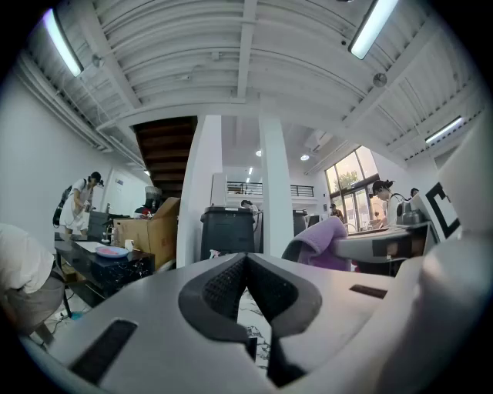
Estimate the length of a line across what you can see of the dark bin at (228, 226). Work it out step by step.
True size ≈ 52.0 cm
Edges: (202, 233), (253, 233)
Size in pixels = 253 - 202 = 51 px
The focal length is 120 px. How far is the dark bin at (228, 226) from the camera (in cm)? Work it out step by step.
Distance from the camera = focal length · true size / size in pixels = 120 · 52.0 / 51 = 122.4 cm
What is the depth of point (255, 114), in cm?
147.1
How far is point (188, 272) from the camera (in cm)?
6.8
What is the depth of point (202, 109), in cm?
137.3
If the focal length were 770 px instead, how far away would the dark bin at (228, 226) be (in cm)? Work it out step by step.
Distance from the camera = focal length · true size / size in pixels = 770 · 52.0 / 51 = 785.1 cm
